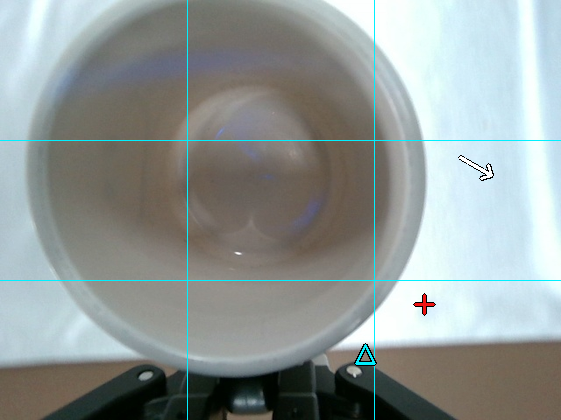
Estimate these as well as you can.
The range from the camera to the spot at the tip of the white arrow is 24.2 cm.
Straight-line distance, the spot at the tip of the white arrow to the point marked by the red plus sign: 10.5 cm.
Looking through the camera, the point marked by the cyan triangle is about 23.8 cm away.
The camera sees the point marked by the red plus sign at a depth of 23.8 cm.
